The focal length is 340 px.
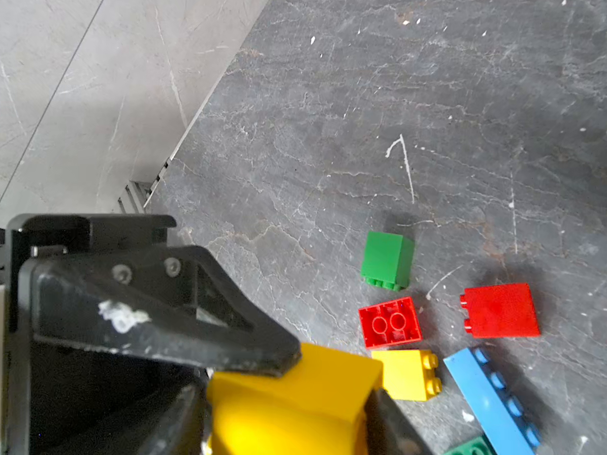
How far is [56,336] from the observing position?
10.1 cm

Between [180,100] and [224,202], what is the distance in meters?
0.271

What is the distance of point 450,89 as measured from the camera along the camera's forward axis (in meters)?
0.323

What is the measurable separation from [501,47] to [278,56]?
0.288 m

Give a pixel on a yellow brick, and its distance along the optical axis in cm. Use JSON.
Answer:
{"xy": [293, 443], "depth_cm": 8.4}

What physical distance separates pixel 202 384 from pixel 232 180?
0.396m

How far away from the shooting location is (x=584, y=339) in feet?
0.776

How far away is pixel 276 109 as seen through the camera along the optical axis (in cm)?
45.9

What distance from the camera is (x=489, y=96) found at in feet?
0.990

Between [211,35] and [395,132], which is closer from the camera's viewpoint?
[395,132]

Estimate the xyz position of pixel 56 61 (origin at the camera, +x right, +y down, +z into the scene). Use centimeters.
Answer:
(-37.4, -23.6, 48.8)

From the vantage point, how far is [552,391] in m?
0.240

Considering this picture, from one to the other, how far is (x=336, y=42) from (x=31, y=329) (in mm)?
421

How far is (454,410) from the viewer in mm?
270

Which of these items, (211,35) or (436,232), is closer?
(436,232)

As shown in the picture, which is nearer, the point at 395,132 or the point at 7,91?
the point at 395,132

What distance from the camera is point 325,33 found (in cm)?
43.4

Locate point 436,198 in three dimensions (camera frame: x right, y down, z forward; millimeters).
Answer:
(118, -25, 310)
